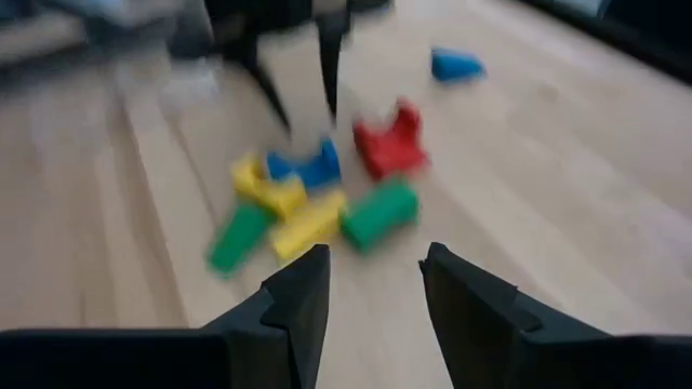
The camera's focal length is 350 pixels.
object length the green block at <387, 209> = 6.3 centimetres
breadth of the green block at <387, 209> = 3.0 centimetres
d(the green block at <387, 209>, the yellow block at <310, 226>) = 6.3 centimetres
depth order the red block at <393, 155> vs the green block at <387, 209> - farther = the red block
